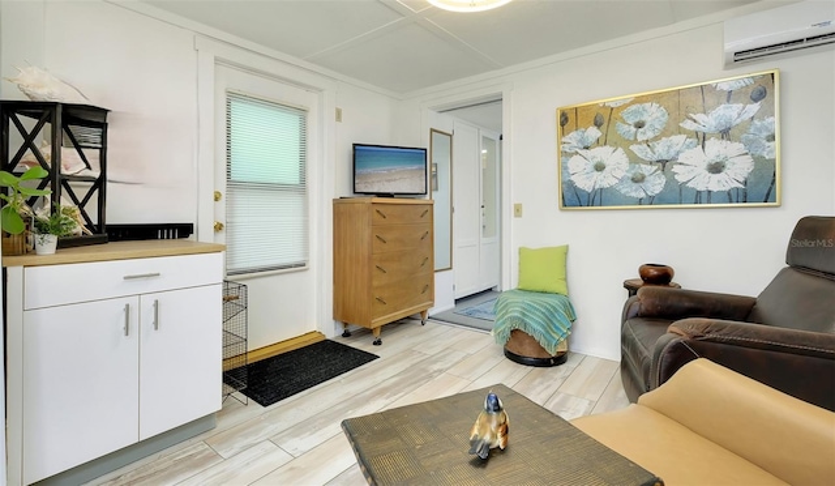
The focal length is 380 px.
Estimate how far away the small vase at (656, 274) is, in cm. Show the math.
Edge pixels: (638, 272), (674, 274)
Physical size ≈ 23.6 cm
Apparent size = sqrt((674 - 638)^2 + (274 - 272)^2) = 36 px
Depth = focal length * physical size / apparent size = 380 * 23.6 / 36 = 249.1 cm
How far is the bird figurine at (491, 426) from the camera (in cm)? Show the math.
Edge pixels: (497, 394), (470, 453)
Physical size ≈ 16.4 cm
Apparent size = sqrt((497 - 470)^2 + (453 - 394)^2) = 65 px
Depth = focal length * physical size / apparent size = 380 * 16.4 / 65 = 95.9 cm
